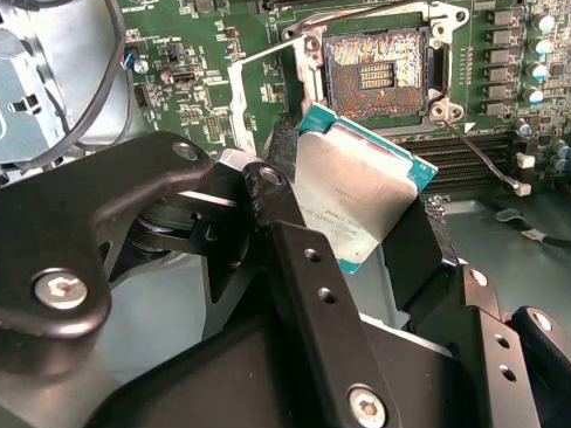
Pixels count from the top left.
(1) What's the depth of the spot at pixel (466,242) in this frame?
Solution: 27.8 centimetres
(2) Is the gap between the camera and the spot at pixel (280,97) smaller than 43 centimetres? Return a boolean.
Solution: true
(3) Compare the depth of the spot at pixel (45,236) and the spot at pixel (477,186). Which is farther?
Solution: the spot at pixel (477,186)
